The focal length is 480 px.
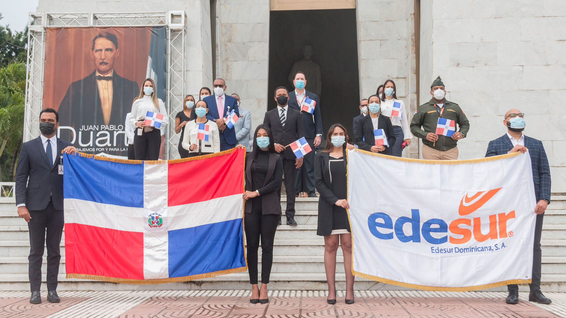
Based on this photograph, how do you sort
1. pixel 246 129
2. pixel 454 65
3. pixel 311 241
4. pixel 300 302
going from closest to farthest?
pixel 300 302, pixel 311 241, pixel 246 129, pixel 454 65

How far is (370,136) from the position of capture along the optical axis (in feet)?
25.4

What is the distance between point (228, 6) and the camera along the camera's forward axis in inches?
558

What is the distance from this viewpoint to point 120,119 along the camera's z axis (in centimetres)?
1167

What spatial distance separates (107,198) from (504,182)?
15.7 feet

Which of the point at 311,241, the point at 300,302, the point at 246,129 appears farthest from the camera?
the point at 246,129

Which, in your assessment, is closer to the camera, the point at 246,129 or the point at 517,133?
the point at 517,133

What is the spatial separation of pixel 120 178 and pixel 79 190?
491 mm

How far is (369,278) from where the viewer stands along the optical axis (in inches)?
211

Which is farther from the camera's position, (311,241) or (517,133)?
(311,241)

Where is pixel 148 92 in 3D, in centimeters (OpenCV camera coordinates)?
(-210, -103, 747)

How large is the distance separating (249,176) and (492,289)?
3329mm

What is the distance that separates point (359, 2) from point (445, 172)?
9492 mm

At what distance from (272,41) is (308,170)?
10945 millimetres

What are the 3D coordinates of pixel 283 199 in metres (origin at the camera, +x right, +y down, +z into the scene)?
(0.01, 0.72, 8.45)

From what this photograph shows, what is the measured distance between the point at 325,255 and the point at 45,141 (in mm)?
3616

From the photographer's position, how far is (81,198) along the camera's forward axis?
5.84 metres

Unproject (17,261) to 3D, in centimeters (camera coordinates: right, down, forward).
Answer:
(-367, 142, 662)

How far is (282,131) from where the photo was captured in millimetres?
7402

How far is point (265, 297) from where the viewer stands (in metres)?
5.28

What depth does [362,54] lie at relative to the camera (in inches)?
545

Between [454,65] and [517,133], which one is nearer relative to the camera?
[517,133]

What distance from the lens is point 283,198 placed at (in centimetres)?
853
